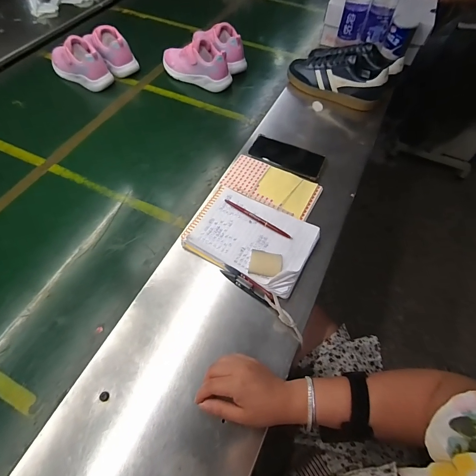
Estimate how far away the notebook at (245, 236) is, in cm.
52.2
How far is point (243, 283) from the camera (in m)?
0.466
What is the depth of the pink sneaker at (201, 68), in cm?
78.7
